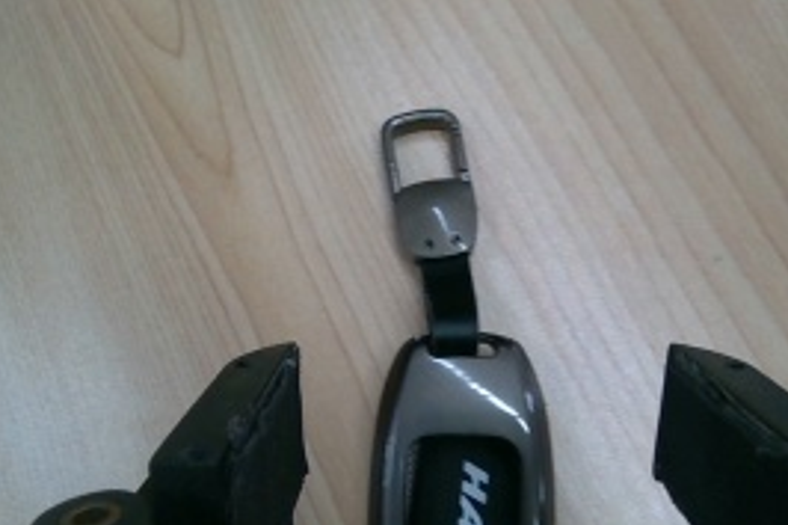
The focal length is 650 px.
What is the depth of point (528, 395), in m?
0.14
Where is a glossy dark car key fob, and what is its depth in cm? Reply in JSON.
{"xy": [463, 458], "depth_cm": 14.0}
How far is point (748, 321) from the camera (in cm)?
16.3
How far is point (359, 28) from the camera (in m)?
0.18
